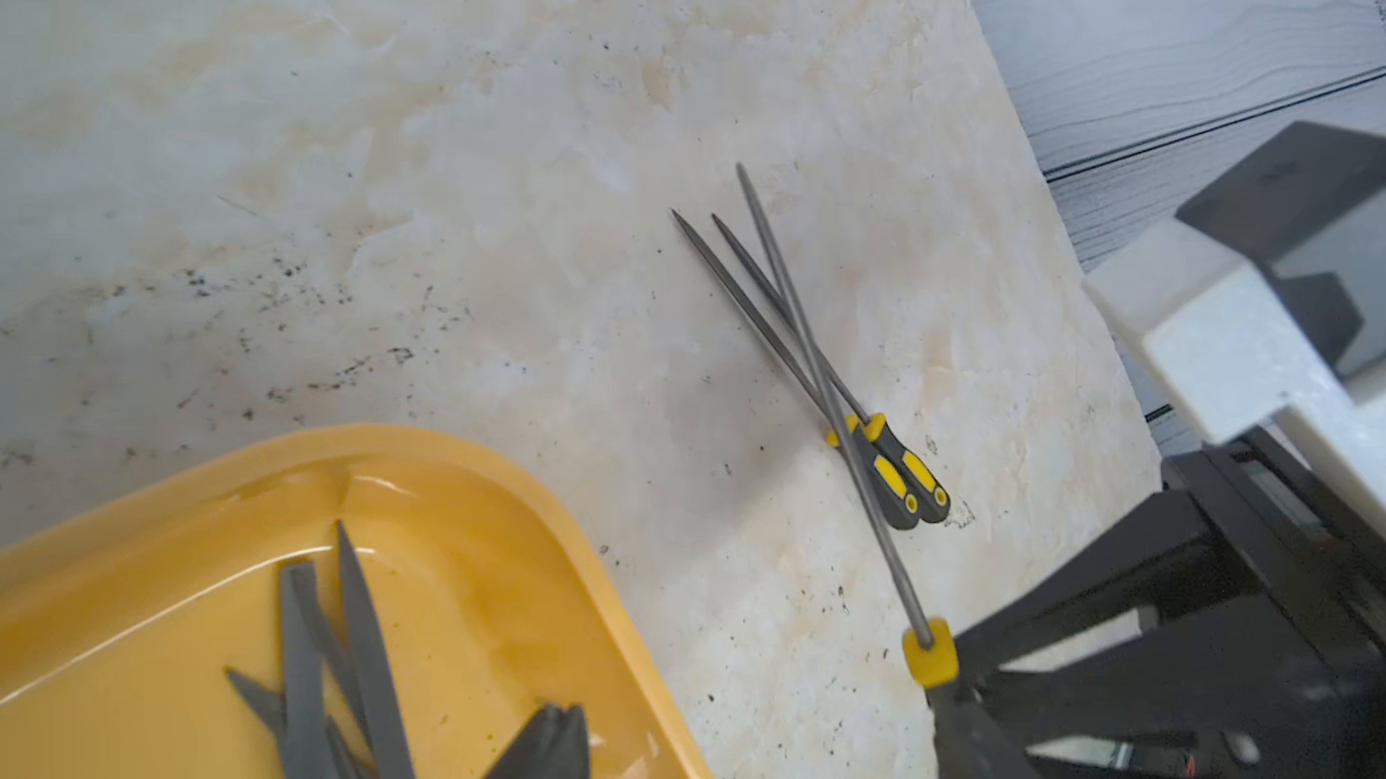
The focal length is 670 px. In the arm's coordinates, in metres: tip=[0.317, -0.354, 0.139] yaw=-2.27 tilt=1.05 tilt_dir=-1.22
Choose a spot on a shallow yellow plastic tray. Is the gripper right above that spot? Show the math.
Shallow yellow plastic tray: at (18, 743)
Where the gripper would land: (445, 670)
Error right in the image ≈ -0.080 m
Error up in the image ≈ -0.009 m
Image right, in the arm's axes = (cos(yaw), sin(yaw)) = (cos(-2.27), sin(-2.27)) = (-0.644, -0.765)
Image up, in the arm's axes = (-sin(yaw), cos(yaw)) = (0.765, -0.644)
Move = error right × image right + error up × image up = -0.080 × (-0.644, -0.765) + (-0.009) × (0.765, -0.644) = (0.045, 0.067) m
Goal = tip + move = (0.317, -0.354) + (0.045, 0.067) = (0.362, -0.287) m
Distance to move = √(0.045² + 0.067²) = 0.081 m
Lined up (within 0.02 m)? 0.081 ≥ 0.02, so no
